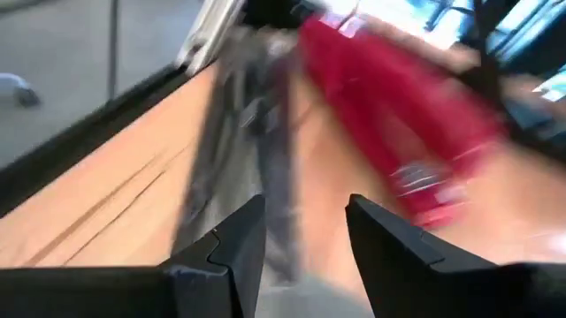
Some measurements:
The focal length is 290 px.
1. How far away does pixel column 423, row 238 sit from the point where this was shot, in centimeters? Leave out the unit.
6.9
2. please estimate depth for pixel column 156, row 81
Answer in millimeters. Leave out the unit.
195
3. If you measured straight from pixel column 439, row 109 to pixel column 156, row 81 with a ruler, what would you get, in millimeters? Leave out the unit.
179
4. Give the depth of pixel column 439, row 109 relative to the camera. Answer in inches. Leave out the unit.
6.2
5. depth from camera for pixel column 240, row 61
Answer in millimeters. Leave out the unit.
235
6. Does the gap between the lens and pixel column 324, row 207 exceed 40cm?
no
